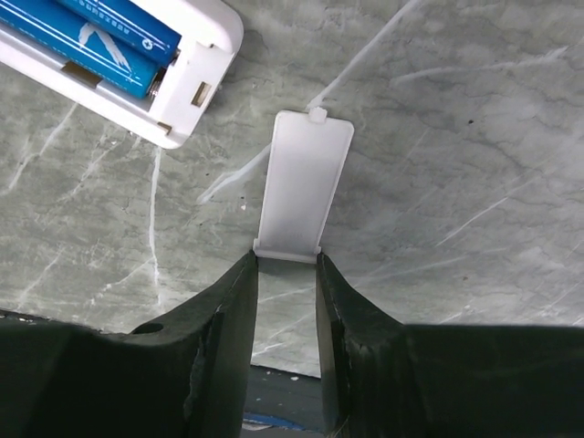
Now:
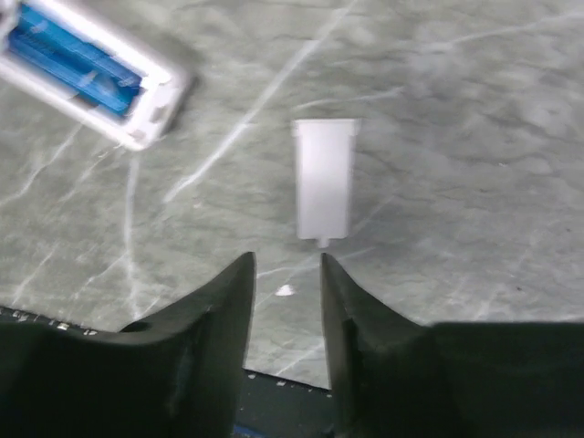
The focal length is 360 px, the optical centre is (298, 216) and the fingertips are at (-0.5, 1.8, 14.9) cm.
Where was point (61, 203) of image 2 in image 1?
[63, 201]
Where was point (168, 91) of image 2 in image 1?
[214, 59]
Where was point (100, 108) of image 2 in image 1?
[106, 82]
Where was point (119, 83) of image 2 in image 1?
[142, 43]
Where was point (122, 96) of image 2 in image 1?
[139, 65]
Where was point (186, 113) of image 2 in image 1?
[235, 83]
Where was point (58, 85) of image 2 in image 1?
[41, 47]
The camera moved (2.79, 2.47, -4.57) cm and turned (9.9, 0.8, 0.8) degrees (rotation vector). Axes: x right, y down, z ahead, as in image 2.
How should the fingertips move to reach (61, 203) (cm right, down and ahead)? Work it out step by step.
Match in image 1: (63, 201)
Lens distortion: small
Corrected for the turn = (63, 201) rotated by (-9.9, -0.8, -0.8) degrees = (54, 267)
Shift in y = 267 - 203 = 64 px
Pixels from centre = 267 - 216 = 51 px
Depth = (focal length × move down - pixels from centre × move ahead) / shift = (360 × 2.47 - 51 × (-4.57)) / 64 = (889.2 - (-233.07)) / 64 = 1122.27 / 64 = 17.5 cm
Right of the camera ≈ -11.7 cm
Down from the camera ≈ -0.7 cm
Offset = (right, down, depth) - fingertips = (-11.7, -0.7, 17.5) - (-0.5, 1.8, 14.9) = (-11.2, -2.5, 2.6) cm
Would closing now pinch that exact spot? no
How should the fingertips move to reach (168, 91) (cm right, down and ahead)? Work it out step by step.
Match in image 1: (214, 59)
Lens distortion: small
Corrected for the turn = (214, 59) rotated by (-9.9, -0.8, -0.8) degrees = (212, 129)
Shift in x = 212 - 168 = 44 px
Pixels from centre = 212 - 298 = -86 px
Depth = (focal length × move right - pixels from centre × move ahead) / shift = (360 × 2.79 - (-86) × (-4.57)) / 44 = (1004.4 - 393.02) / 44 = 611.38 / 44 = 13.9 cm
Right of the camera = (x - centre x) × depth / focal length = (168 - 298) × 13.9 / 360 = -5.0 cm
Down from the camera = (y - centre y) × depth / focal length = (91 - 216) × 13.9 / 360 = -4.8 cm
Offset = (right, down, depth) - fingertips = (-5.0, -4.8, 13.9) - (-0.5, 1.8, 14.9) = (-4.5, -6.6, -1.0) cm
Would closing now pinch that exact spot? no
